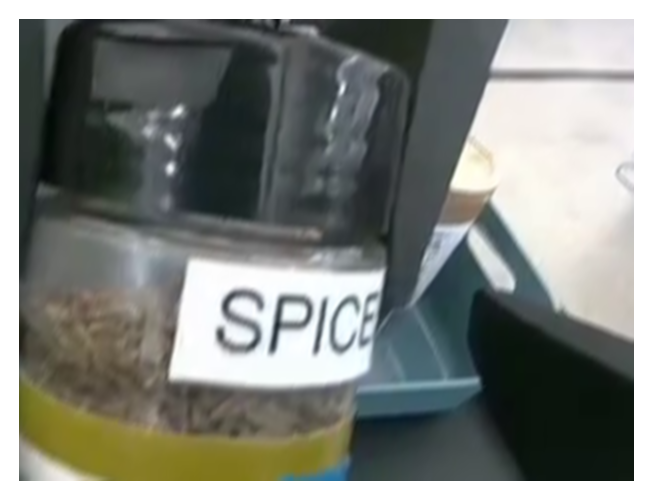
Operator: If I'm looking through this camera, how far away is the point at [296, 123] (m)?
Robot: 0.065
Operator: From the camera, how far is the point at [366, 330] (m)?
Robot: 0.076
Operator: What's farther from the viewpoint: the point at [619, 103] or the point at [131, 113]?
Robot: point at [619, 103]
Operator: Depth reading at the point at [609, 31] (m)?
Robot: 3.504
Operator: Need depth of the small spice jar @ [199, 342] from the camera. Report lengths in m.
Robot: 0.064
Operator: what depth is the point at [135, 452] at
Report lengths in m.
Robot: 0.064
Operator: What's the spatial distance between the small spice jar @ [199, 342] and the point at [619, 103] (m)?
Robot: 3.161
